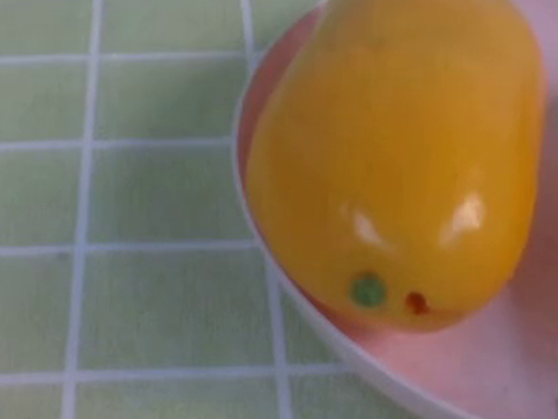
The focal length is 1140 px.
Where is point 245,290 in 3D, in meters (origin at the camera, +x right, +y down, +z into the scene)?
(-0.008, 0.020, 0.278)

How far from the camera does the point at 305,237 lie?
23.5cm

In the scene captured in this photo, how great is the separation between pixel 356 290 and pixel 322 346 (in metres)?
0.04

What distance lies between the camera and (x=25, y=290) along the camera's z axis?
0.28 meters

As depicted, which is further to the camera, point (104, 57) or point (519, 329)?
point (104, 57)

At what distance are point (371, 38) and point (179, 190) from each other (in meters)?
0.08

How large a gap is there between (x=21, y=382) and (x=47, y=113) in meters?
0.09

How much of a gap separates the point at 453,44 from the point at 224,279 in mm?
80

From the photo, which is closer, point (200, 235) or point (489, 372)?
point (489, 372)

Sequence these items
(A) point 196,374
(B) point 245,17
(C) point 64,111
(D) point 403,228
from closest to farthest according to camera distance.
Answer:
(D) point 403,228
(A) point 196,374
(C) point 64,111
(B) point 245,17

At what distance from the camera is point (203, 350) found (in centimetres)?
26.4

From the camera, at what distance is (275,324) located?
27.1cm

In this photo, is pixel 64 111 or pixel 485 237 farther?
pixel 64 111

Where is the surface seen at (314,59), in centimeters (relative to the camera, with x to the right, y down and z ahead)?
(0.8, -3.4, 25.6)

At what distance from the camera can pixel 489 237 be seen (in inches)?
8.94

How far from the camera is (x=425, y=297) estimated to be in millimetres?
226

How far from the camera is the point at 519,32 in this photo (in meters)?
0.27

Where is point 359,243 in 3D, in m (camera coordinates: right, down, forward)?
(0.016, 0.007, 0.227)

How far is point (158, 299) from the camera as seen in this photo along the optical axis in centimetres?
27.5

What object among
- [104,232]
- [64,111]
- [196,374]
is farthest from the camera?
[64,111]

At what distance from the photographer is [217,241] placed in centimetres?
28.9

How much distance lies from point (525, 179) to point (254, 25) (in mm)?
139
